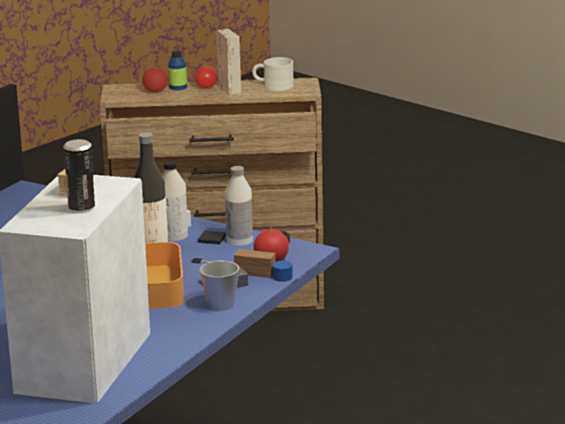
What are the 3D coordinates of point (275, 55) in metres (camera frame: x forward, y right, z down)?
(7.522, -0.029, -0.691)

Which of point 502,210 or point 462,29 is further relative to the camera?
point 462,29

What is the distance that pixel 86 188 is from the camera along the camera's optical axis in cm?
328.6

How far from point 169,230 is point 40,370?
2.565ft

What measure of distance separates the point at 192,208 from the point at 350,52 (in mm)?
2269

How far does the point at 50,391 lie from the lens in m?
3.336

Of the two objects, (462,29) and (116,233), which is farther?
(462,29)

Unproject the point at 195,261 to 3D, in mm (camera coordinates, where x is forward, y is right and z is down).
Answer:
(3922, -200, 113)

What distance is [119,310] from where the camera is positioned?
133.75 inches

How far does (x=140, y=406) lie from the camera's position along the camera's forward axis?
3.349m

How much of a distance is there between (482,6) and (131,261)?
3508mm

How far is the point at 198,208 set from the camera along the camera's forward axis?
5115mm

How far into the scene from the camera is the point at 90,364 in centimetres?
328.6

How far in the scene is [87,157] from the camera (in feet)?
10.721

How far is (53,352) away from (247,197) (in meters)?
0.821

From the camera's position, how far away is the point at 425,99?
7.003 m

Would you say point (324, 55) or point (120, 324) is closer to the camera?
point (120, 324)

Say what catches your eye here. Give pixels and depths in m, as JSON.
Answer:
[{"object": "tile", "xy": [212, 237], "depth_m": 4.033}]
